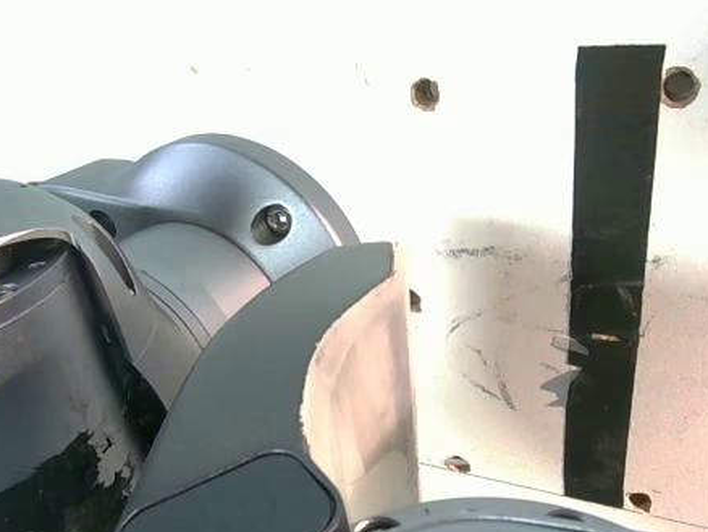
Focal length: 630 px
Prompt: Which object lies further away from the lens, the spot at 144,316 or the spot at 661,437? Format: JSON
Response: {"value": "spot at 661,437"}

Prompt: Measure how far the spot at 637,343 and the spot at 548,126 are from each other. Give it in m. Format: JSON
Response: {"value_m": 0.070}

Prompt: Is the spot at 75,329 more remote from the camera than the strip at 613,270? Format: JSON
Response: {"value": false}

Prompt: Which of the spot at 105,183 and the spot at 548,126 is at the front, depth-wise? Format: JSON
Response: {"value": "spot at 548,126"}

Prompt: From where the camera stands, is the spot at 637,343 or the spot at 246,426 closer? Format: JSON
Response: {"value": "spot at 246,426"}

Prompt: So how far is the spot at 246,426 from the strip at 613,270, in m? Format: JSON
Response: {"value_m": 0.133}

